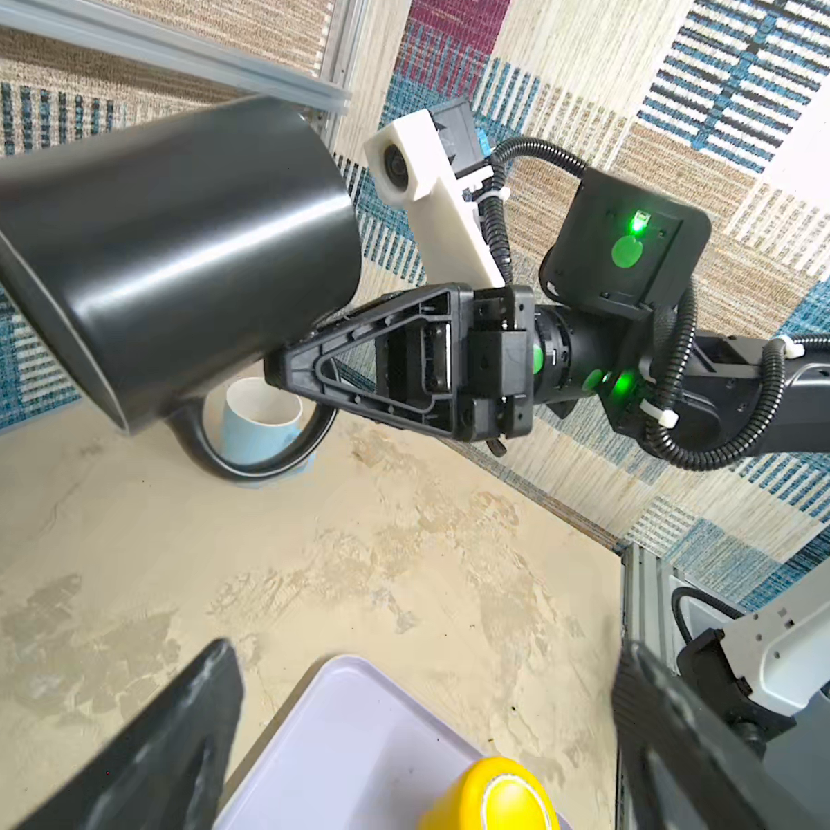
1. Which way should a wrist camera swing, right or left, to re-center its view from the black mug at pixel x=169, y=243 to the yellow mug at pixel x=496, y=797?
right
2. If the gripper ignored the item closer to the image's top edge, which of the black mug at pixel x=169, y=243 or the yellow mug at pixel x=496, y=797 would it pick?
the yellow mug
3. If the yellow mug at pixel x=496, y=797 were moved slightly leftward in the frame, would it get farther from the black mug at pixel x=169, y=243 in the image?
no
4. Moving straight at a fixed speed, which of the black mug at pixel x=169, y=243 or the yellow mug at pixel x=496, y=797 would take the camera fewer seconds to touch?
the black mug
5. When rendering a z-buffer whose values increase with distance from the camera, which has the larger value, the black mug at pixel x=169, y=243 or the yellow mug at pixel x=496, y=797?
the yellow mug
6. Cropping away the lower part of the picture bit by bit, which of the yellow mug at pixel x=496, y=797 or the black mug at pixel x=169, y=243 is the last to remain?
the black mug
